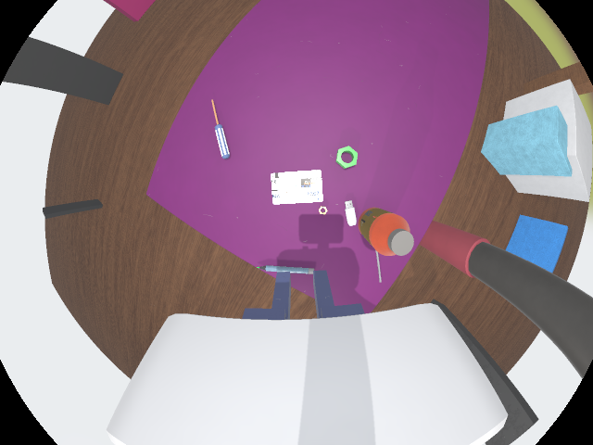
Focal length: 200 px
Let me know the depth of the nut @ 352,155. Measure in inches. Tell me briefly.
Around 12.3 inches.

Let me know the depth of the plug @ 350,213. Measure in inches. Tell me briefly.
Around 13.0 inches.

Let me know the depth of the pen @ 291,269. Measure in inches. Tell me briefly.
Around 14.0 inches.

Let me know the depth of the screwdriver @ 220,137. Measure in inches. Tell me briefly.
Around 12.7 inches.

Let me know the depth of the card @ 296,186. Measure in inches. Tell me briefly.
Around 13.3 inches.

